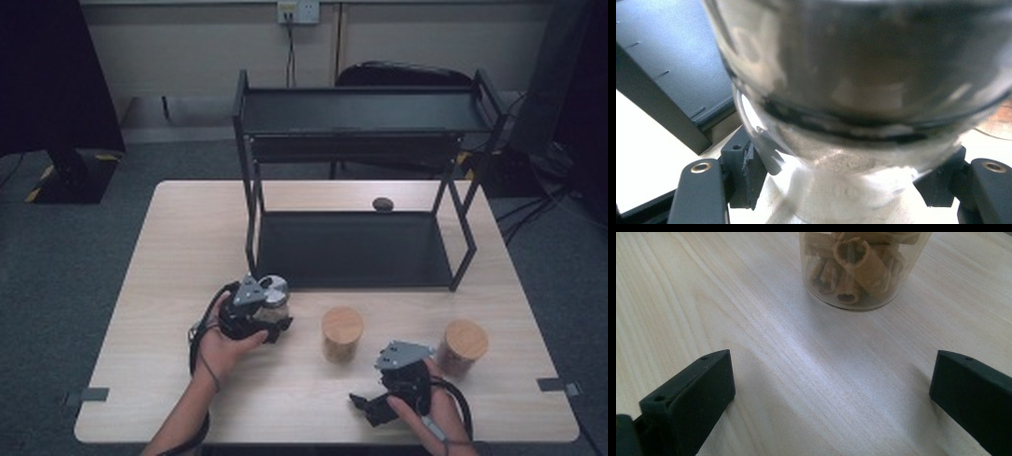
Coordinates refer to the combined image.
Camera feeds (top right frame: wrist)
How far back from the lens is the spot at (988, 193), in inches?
Roughly 2.1 in
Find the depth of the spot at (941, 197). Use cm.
Roughly 7.2 cm
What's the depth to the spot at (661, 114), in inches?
Roughly 3.4 in
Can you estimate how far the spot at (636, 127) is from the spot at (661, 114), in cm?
Roughly 6.7 cm
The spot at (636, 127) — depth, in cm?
Roughly 12.9 cm
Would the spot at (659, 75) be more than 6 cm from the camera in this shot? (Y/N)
Y
